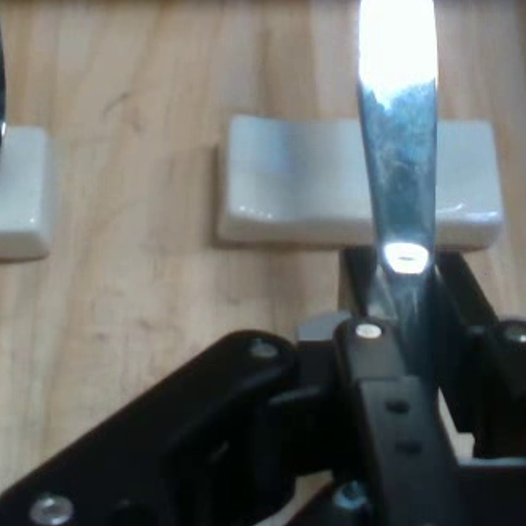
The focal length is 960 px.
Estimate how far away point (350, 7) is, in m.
0.302
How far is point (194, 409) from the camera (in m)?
0.122
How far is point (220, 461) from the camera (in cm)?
12.5
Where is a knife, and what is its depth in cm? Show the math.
Location: (398, 64)
Edges: (359, 77), (436, 77)
Size in pixels = 436 - 359 = 77 px
Actual size ≈ 1.5 cm
Depth = focal length · actual size / size in pixels = 960 · 1.5 / 77 = 18.7 cm
